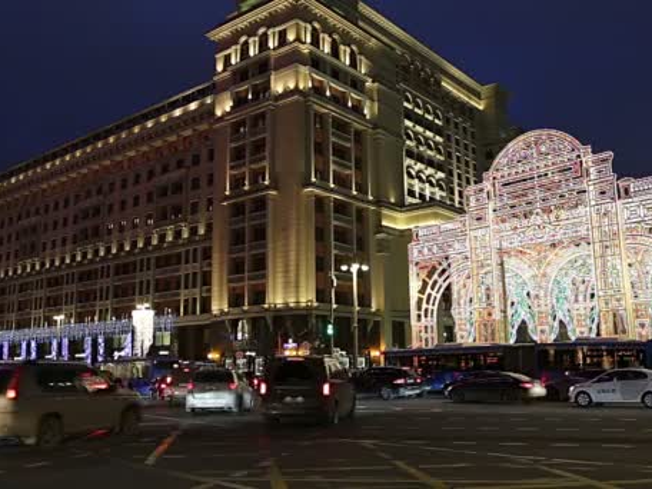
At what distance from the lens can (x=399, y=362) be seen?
48.0 metres

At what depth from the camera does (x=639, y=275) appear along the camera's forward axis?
4462cm

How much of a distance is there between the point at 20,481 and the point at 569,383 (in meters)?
27.5

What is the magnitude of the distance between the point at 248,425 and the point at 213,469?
28.8 ft

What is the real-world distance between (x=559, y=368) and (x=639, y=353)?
4318 millimetres

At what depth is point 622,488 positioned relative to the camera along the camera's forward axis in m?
9.35

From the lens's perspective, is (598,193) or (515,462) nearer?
(515,462)

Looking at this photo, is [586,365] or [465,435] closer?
[465,435]

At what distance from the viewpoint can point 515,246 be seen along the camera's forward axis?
49409 millimetres

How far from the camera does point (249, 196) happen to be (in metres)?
75.9

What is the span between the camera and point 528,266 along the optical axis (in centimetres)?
5082

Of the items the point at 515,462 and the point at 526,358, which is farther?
the point at 526,358

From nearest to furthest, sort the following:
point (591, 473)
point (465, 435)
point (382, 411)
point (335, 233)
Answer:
point (591, 473), point (465, 435), point (382, 411), point (335, 233)

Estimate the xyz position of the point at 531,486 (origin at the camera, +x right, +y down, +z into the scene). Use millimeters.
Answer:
(2856, 3373, 9542)

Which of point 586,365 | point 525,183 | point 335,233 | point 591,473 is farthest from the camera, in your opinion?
point 335,233

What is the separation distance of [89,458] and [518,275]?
43.7 m

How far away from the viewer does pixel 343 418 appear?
21806 mm

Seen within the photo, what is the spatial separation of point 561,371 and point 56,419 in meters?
29.6

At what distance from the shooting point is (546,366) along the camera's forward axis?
39612mm

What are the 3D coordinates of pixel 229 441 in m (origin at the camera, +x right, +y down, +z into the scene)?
(-2.25, 4.58, 16.09)

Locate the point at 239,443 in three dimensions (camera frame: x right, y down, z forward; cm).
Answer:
(-193, 446, 1545)

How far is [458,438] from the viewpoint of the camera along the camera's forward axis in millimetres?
15836

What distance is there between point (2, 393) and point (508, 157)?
41.6m
